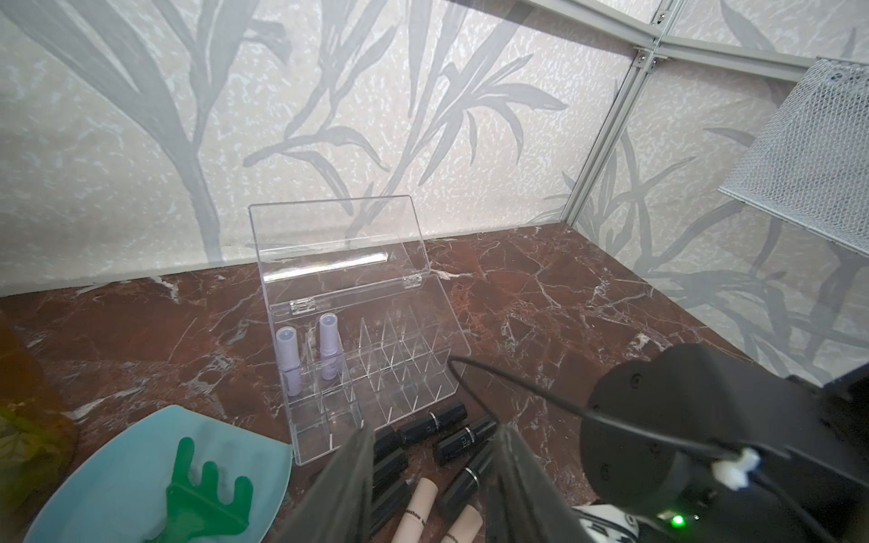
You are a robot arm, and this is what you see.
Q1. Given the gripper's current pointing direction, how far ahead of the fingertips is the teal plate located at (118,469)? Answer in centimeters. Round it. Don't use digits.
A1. eight centimetres

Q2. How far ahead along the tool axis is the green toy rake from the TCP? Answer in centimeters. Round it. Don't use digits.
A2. seven centimetres

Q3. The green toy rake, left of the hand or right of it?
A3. left

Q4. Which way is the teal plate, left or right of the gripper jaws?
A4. left

